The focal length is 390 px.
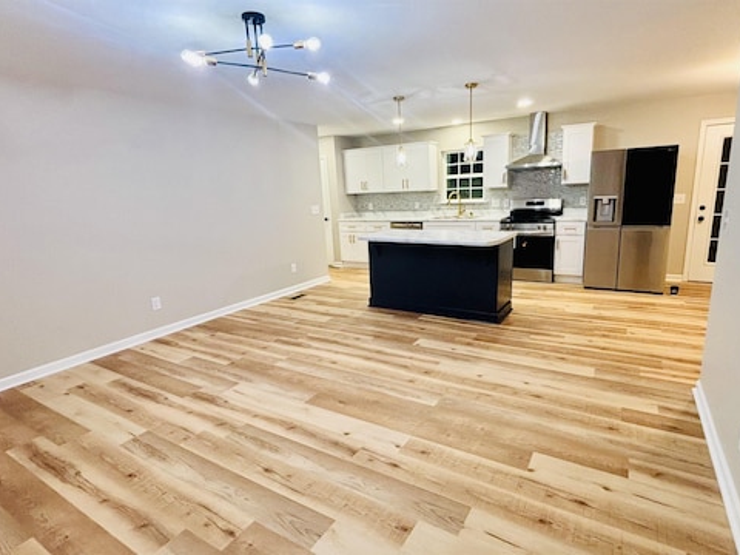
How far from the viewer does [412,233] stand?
428 cm

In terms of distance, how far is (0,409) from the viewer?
2.74 metres

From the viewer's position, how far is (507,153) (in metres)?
5.75

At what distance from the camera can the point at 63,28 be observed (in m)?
2.35

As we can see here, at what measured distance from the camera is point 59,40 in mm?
2496

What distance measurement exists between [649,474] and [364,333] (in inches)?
97.5

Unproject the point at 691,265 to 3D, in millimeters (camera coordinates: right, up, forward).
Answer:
(4305, 154, 5006)

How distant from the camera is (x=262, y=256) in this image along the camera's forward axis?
5.15 m

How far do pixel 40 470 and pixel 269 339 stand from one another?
1.88 m

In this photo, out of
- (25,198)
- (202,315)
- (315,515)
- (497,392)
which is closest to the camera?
(315,515)

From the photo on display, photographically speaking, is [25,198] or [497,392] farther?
[25,198]

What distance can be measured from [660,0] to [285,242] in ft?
14.7

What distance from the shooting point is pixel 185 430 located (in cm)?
235

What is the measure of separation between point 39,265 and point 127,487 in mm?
2212

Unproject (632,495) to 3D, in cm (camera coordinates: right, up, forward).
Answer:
(115, -95, 165)

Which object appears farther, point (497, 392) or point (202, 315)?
point (202, 315)

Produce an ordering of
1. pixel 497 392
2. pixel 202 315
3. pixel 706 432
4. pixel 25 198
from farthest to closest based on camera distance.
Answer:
pixel 202 315 > pixel 25 198 > pixel 497 392 > pixel 706 432

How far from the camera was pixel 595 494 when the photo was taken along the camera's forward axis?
167 cm

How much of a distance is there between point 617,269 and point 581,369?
2.69 m

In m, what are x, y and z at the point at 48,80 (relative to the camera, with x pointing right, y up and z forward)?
(-2.42, 1.49, 3.10)

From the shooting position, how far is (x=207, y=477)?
1.96 m

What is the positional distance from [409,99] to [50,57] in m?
3.09

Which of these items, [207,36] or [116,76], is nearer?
[207,36]
